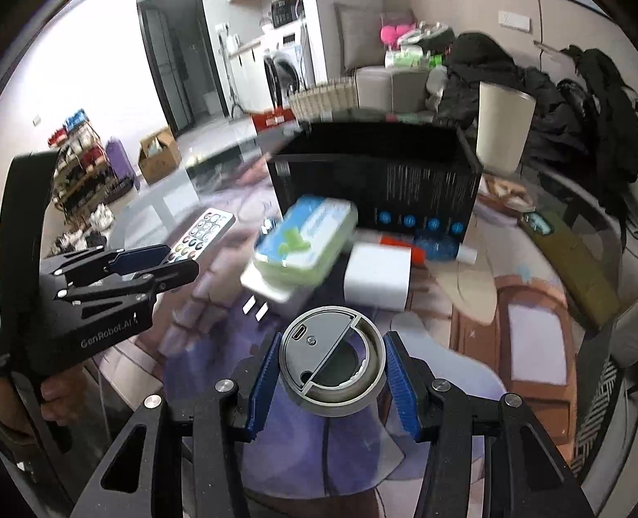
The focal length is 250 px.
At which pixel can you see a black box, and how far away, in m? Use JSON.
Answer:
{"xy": [378, 176], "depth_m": 0.186}

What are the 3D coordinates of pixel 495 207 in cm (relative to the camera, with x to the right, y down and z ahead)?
(19.7, -6.2, 23.0)

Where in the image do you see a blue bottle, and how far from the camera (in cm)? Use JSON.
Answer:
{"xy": [438, 244], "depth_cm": 18.4}

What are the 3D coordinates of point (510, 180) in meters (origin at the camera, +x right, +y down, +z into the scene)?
(0.269, -0.118, 0.271)

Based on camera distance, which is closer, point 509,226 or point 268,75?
point 509,226

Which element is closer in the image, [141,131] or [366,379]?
[366,379]

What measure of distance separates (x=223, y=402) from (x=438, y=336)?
0.138 meters

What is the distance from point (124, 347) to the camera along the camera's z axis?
17.6 centimetres

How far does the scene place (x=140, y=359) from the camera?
0.165 m

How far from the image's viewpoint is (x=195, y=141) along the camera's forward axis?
228.4cm

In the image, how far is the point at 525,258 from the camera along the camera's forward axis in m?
0.177

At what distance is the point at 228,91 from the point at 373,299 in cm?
322.1

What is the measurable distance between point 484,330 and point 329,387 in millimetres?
120

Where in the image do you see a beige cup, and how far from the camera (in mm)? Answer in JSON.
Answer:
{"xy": [504, 127], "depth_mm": 230}

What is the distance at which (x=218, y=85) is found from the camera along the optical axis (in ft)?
7.669

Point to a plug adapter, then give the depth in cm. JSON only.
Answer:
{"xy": [271, 293], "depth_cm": 16.7}

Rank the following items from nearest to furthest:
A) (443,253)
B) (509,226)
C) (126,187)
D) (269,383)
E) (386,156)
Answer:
(269,383) → (443,253) → (509,226) → (386,156) → (126,187)

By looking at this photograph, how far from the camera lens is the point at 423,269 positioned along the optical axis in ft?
0.617

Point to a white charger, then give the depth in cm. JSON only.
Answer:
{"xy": [378, 275], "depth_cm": 15.8}

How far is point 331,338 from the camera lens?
10.9 centimetres

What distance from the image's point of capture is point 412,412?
0.210 feet

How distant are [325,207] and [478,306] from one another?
0.138m

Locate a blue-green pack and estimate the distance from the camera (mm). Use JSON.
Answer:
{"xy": [308, 242], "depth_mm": 168}
